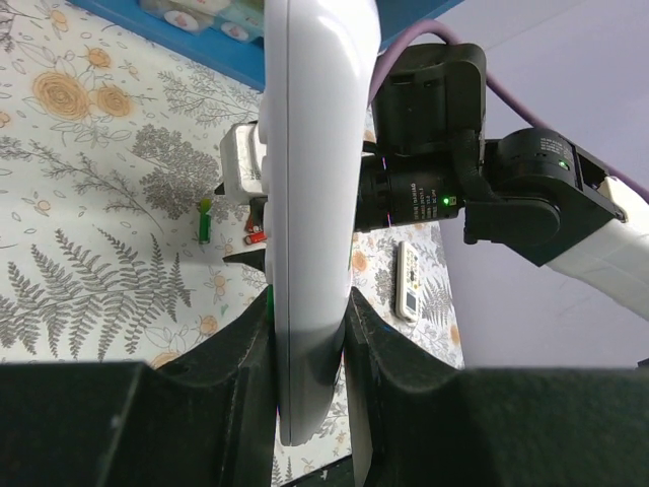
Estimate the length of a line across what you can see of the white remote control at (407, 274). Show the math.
Physical size: about 13.1 cm
Endpoints: (407, 242), (407, 320)
Size in the image = 320 - 242 = 78 px
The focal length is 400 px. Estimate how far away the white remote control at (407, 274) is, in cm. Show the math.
Depth = focal length * physical size / size in the image = 400 * 13.1 / 78 = 67.2 cm
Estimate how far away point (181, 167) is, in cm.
37.8
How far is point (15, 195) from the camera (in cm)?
26.8
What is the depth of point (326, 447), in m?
0.438
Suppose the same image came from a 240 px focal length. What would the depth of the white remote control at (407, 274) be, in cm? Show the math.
Depth = focal length * physical size / size in the image = 240 * 13.1 / 78 = 40.3 cm
